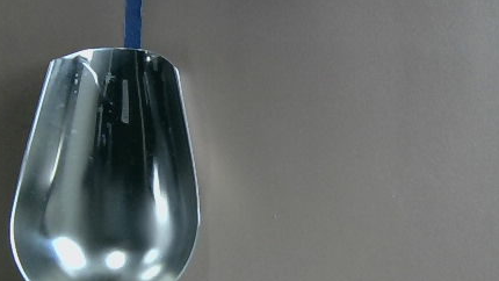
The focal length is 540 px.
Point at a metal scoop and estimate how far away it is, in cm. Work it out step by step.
Location: (108, 203)
Endpoints: (9, 218), (188, 258)
Size in the image = √((188 − 9)² + (258 − 218)²) = 183 px
Actual size ≈ 9.7 cm
Depth = focal length × actual size ÷ size in the image = 540 × 9.7 ÷ 183 = 28.6 cm
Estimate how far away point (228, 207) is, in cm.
33.0
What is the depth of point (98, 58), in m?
0.31
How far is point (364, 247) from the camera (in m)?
0.33
